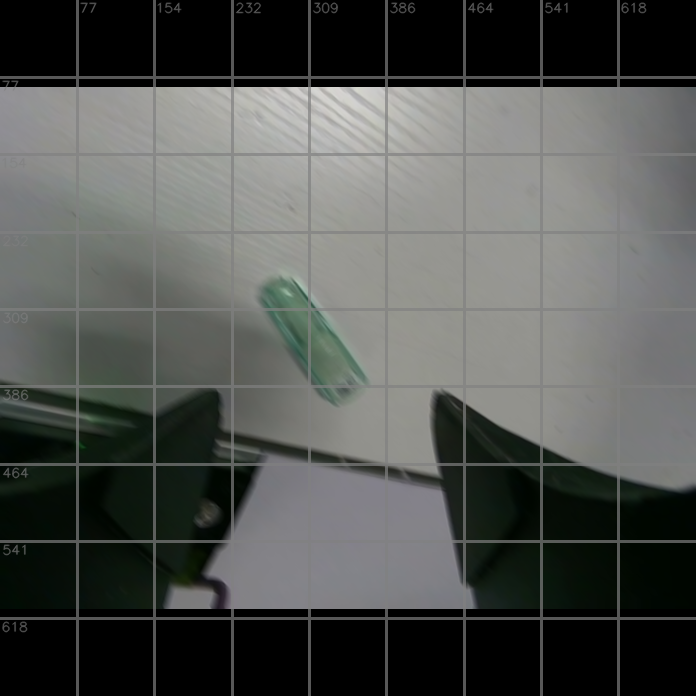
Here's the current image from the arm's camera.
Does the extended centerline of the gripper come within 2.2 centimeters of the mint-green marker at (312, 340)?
Nope
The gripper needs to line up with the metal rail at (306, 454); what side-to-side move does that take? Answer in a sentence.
It comes to 1.7 centimeters left.
